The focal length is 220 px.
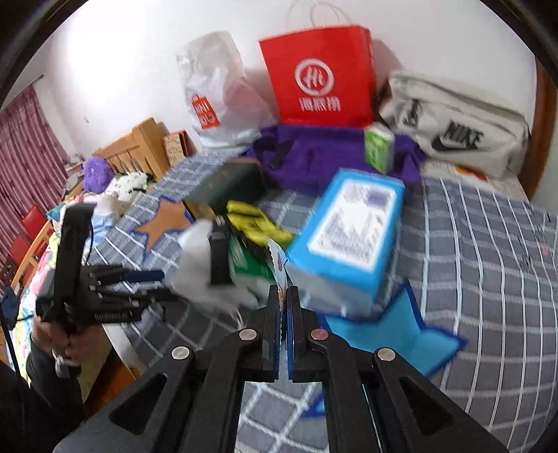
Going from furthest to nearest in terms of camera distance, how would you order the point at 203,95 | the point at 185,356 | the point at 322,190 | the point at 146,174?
1. the point at 146,174
2. the point at 203,95
3. the point at 322,190
4. the point at 185,356

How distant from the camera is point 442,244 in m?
0.220

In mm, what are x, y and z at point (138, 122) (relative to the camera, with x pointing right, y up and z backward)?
(-816, 649, -874)

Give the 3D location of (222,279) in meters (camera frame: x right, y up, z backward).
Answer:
(-0.065, -0.045, -0.218)

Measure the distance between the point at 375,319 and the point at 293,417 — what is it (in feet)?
0.412

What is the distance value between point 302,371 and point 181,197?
1.489 ft

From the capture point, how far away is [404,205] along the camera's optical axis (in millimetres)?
282

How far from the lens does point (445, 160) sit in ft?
1.082

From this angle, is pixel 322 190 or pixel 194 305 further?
pixel 322 190

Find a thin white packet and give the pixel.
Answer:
(279, 260)

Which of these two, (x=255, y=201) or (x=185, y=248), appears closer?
(x=185, y=248)

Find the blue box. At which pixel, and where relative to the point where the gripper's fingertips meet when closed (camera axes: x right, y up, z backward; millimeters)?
[345, 237], offset (57, 36, -69)

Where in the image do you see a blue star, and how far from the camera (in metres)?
[394,330], 0.176 metres

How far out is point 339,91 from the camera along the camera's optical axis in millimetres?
366

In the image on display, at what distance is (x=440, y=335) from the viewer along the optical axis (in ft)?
0.497

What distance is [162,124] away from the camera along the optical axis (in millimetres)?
829

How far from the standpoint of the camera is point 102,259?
1.140 feet

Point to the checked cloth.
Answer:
(488,261)

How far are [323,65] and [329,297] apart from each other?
0.434m

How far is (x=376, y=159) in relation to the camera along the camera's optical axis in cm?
32.8

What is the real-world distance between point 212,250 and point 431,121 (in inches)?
17.46
